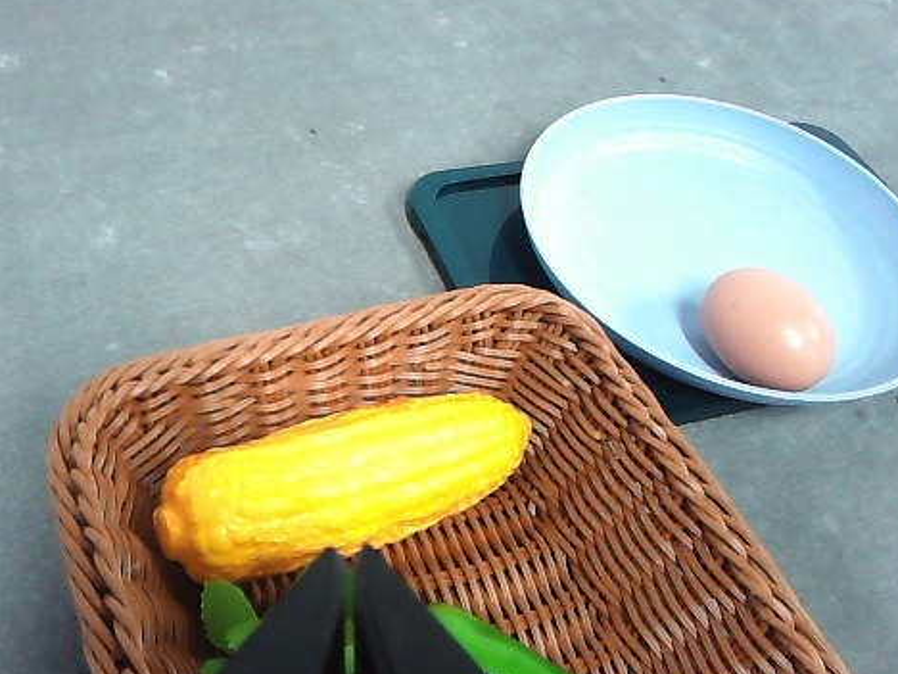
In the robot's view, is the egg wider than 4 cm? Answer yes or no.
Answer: Yes.
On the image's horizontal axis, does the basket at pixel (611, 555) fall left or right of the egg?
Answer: Left.
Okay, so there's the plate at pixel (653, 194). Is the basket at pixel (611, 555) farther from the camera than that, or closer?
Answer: Closer.
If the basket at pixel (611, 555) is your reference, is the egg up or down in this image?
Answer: Up.
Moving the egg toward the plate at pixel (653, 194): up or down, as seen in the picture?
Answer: Up.
